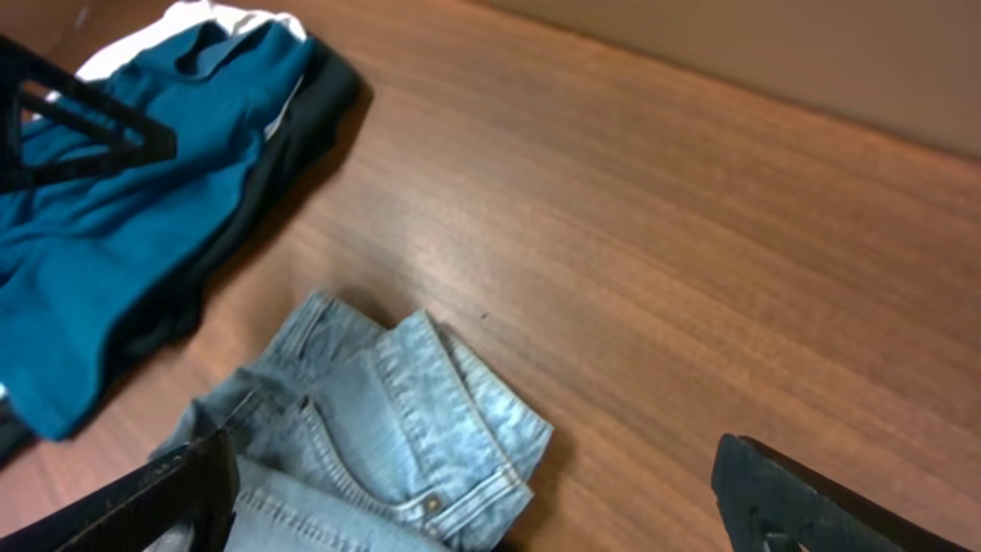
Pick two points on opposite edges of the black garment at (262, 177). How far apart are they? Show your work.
Real span ≈ 30.3 cm
Edge pixels: (138, 361), (342, 60)
Span in pixels = √((342 - 138)² + (361 - 60)²) = 364 px
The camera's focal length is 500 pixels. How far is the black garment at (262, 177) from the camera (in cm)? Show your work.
Depth = focal length · real span / span in pixels = 500 · 30.3 / 364 = 41.6 cm
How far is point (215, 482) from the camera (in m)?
0.09
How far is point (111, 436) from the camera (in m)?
0.39
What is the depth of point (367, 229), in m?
0.38
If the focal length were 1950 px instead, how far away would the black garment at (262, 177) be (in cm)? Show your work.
Depth = focal length · real span / span in pixels = 1950 · 30.3 / 364 = 162.3 cm
